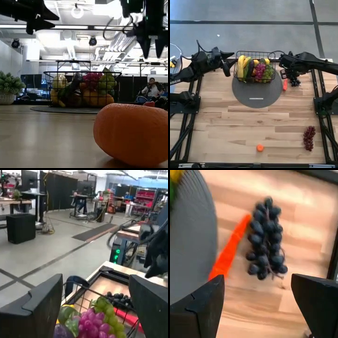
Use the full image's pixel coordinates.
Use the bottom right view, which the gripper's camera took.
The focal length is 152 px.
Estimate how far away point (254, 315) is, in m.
0.30
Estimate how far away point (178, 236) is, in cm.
27.2
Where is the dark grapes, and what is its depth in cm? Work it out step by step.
Pixel: (266, 240)
Edge pixels: (259, 202), (268, 274)
Size in the image = √((268 - 259)² + (274 - 202)²) = 73 px
Actual size ≈ 13.0 cm
Depth = focal length × actual size / size in the image = 152 × 13.0 / 73 = 27.1 cm
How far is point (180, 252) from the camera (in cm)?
27.3
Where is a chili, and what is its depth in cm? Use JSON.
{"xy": [230, 251], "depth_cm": 26.8}
